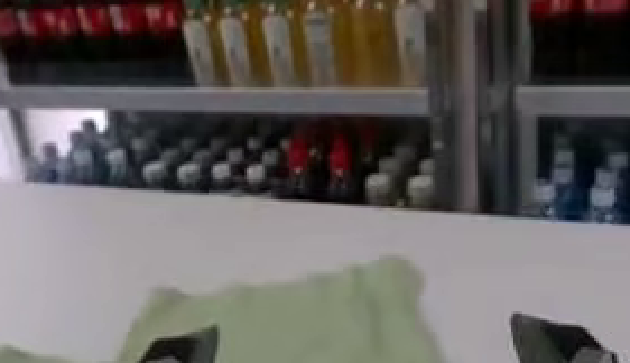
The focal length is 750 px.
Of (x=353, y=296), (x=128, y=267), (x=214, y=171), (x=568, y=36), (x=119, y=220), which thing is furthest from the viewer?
(x=214, y=171)

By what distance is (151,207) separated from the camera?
2.046 ft

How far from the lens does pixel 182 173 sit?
1.31 meters

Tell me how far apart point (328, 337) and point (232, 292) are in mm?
86

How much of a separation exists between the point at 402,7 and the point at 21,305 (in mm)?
707

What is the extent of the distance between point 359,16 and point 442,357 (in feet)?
2.52

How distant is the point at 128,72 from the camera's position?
130.6cm

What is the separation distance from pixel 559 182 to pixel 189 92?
23.53 inches

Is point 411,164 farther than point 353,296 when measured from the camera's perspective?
Yes

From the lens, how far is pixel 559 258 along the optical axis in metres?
0.46

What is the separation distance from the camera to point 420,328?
414 mm

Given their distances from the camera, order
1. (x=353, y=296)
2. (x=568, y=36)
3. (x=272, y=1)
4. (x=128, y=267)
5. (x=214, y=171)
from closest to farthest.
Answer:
(x=353, y=296)
(x=128, y=267)
(x=568, y=36)
(x=272, y=1)
(x=214, y=171)

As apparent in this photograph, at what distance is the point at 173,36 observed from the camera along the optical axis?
123.4 centimetres

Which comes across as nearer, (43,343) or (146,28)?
(43,343)

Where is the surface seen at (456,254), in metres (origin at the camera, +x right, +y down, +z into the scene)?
(0.092, 0.047, 0.483)

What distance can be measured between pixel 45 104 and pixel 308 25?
56.4 centimetres

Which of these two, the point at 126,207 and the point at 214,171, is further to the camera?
the point at 214,171

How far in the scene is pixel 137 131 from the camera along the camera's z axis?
1.49m

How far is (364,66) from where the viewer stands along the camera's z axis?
110.8 centimetres

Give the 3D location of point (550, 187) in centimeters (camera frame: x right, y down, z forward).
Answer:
(33.8, 0.8, 105.0)

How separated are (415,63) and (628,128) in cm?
36.8

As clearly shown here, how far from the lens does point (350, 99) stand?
110.1cm

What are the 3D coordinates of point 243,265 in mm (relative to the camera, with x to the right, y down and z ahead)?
(-49, 57, 511)
